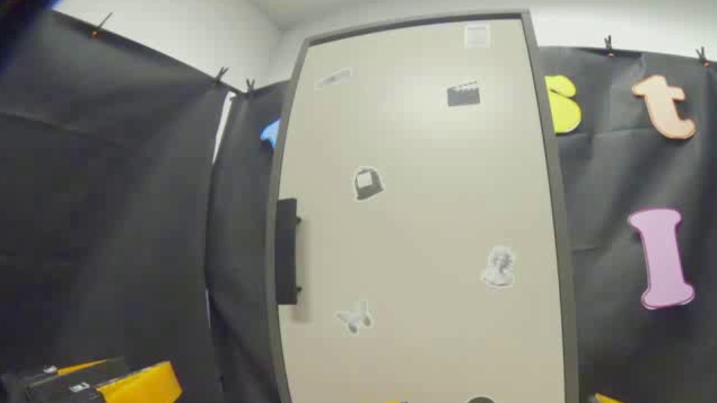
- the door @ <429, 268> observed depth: 40.1 centimetres.
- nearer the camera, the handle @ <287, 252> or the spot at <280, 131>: The handle @ <287, 252>.
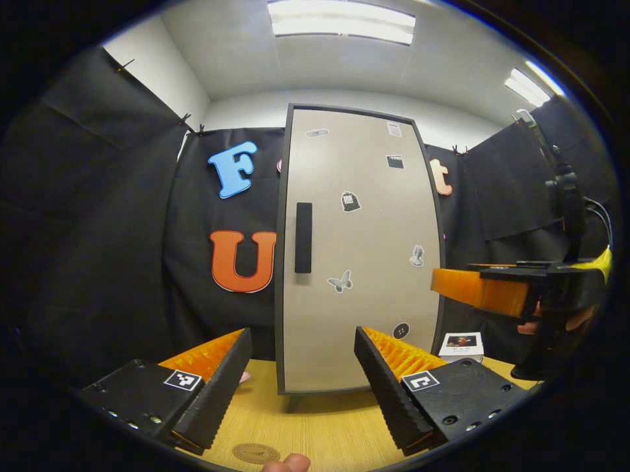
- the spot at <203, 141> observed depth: 90.7 centimetres.
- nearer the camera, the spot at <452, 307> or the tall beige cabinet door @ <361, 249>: The tall beige cabinet door @ <361, 249>.
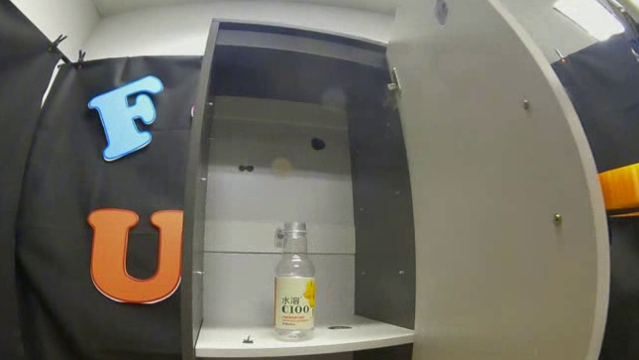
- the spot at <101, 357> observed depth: 58.2 centimetres.
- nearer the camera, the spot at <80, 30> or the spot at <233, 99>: The spot at <233, 99>.
